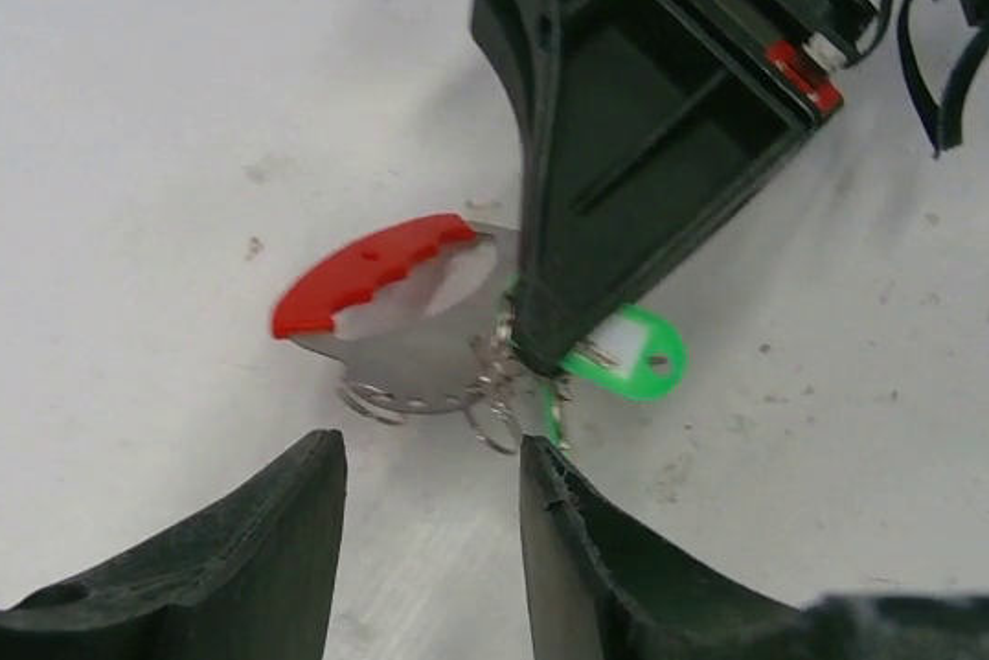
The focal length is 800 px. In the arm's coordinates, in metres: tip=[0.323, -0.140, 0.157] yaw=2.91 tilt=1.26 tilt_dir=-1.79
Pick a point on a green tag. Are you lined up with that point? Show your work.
Green tag: at (631, 357)
Going straight down, the gripper lands at: (462, 555)
Offset right in the image ≈ 0.045 m
Offset up in the image ≈ 0.031 m
Image right, in the arm's axes = (cos(yaw), sin(yaw)) = (cos(2.91), sin(2.91)) = (-0.973, 0.230)
Image up, in the arm's axes = (-sin(yaw), cos(yaw)) = (-0.230, -0.973)
Move = offset right * image right + offset up * image up = 0.045 * (-0.973, 0.230) + 0.031 * (-0.230, -0.973) = (-0.051, -0.020) m
New position = tip + move = (0.323, -0.140) + (-0.051, -0.020) = (0.272, -0.160) m
Distance to move = sqrt((-0.051)^2 + (-0.020)^2) = 0.055 m
Lined up (within 0.02 m)? 0.055 >= 0.02, so no
